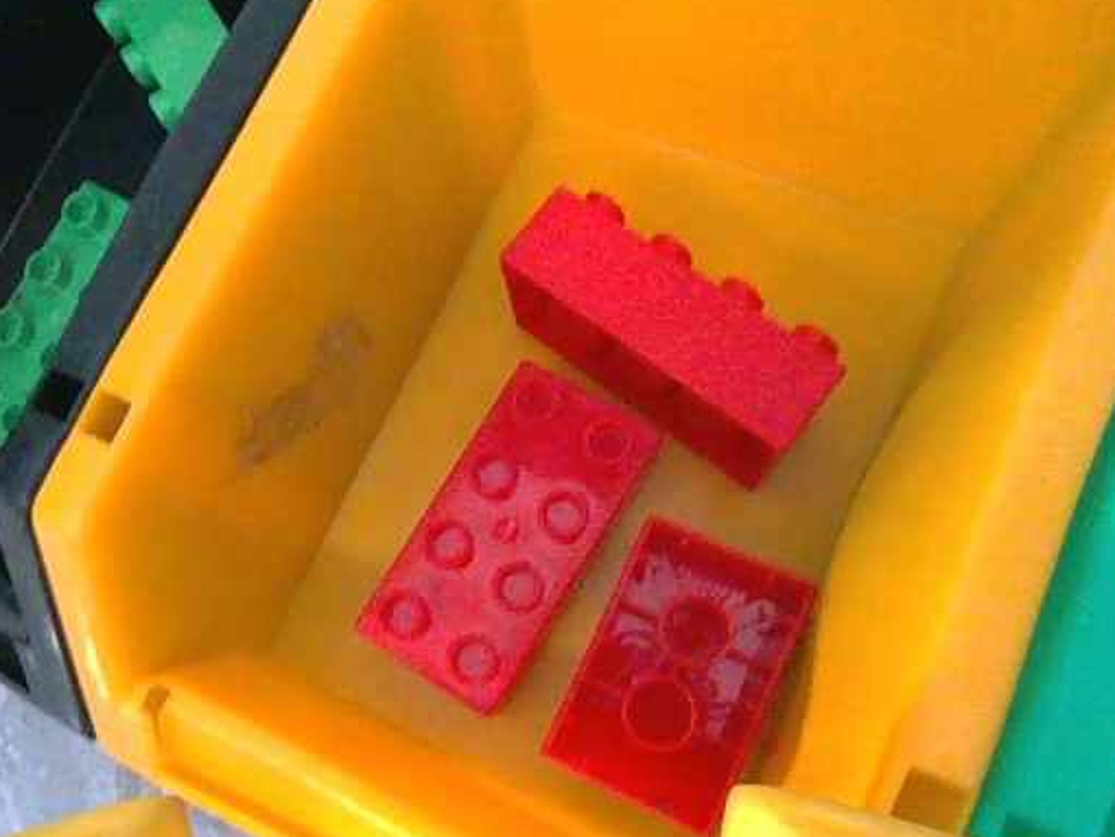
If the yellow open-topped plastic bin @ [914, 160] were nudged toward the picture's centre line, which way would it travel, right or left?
left
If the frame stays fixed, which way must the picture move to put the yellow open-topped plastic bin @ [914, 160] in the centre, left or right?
left
